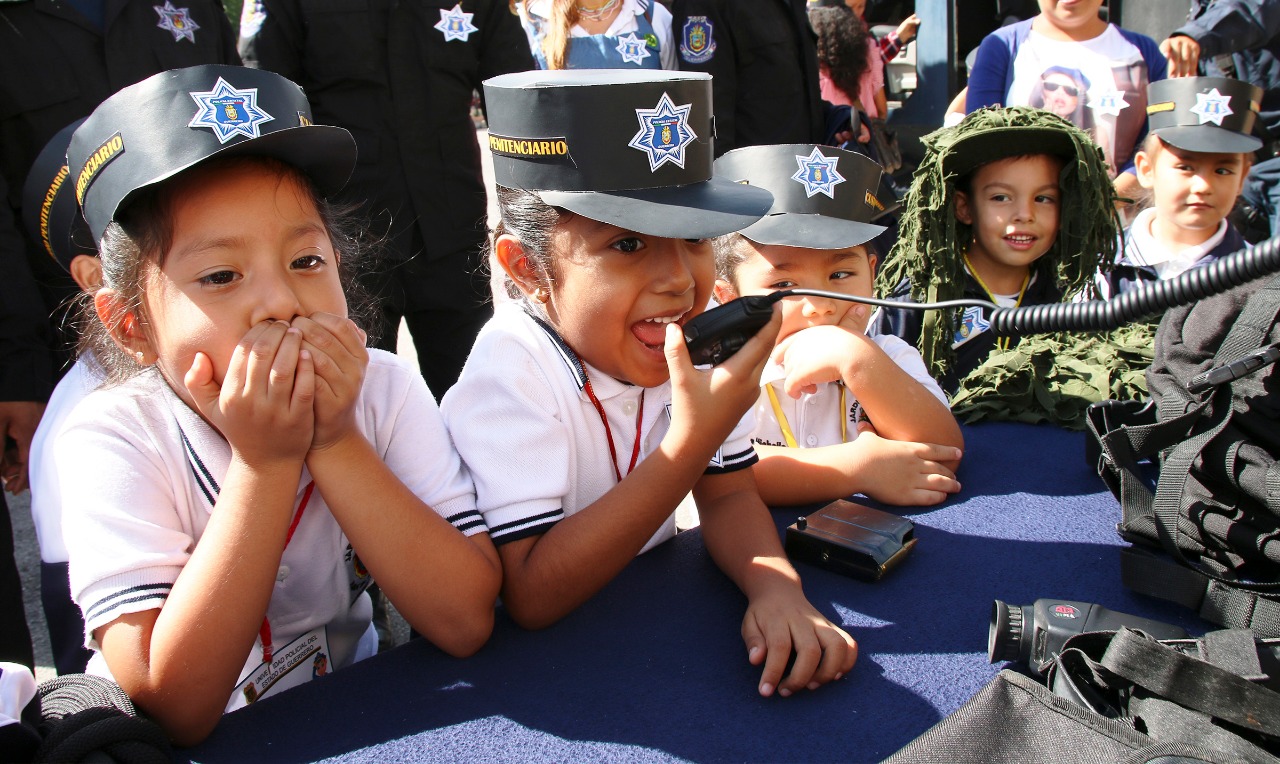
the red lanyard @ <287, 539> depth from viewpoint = 948mm
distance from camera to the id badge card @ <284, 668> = 965mm
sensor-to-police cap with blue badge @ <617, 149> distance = 958mm
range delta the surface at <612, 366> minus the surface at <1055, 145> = -470mm
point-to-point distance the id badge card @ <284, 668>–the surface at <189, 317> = 282mm
